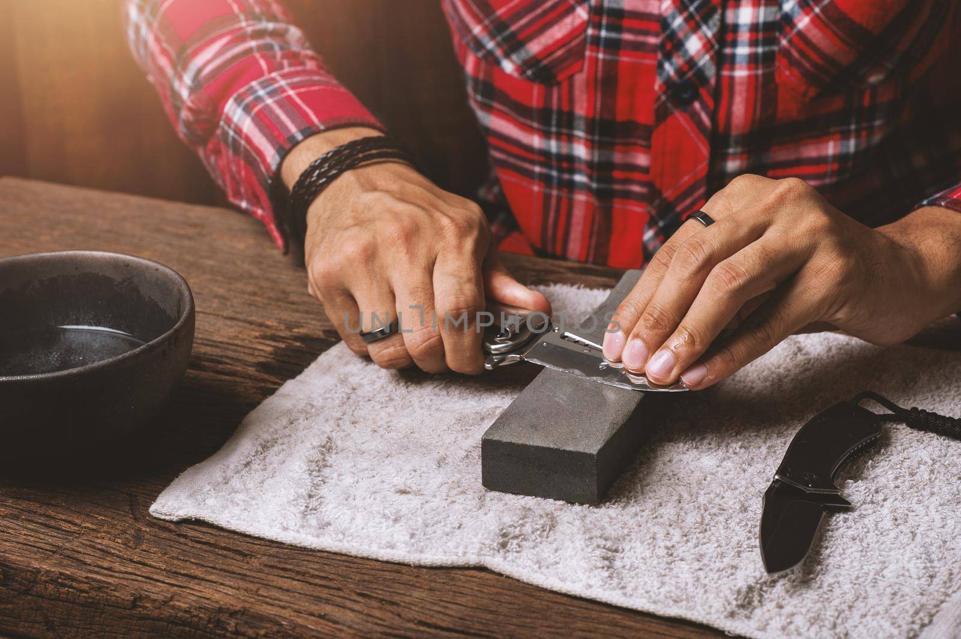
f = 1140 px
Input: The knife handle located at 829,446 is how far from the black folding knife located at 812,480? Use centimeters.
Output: 3.1 centimeters
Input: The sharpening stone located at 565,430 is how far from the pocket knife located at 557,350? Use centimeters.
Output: 7.2 centimeters
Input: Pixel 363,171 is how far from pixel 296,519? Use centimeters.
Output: 29.3 centimeters
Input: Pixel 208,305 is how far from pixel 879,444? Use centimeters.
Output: 41.1 centimeters
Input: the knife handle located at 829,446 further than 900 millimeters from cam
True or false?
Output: false
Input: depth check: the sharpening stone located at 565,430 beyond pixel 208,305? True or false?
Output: false
